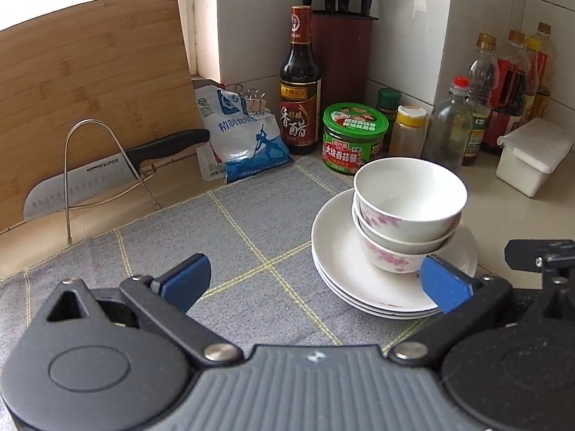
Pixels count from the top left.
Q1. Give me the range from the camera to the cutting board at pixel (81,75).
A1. 32.3 centimetres

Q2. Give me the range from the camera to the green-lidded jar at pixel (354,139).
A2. 46.7 centimetres

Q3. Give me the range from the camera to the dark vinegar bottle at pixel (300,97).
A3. 48.6 centimetres

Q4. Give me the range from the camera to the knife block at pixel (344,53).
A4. 50.7 centimetres

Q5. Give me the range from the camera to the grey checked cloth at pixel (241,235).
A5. 38.6 centimetres

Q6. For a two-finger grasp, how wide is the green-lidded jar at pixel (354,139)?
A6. 9.3 centimetres

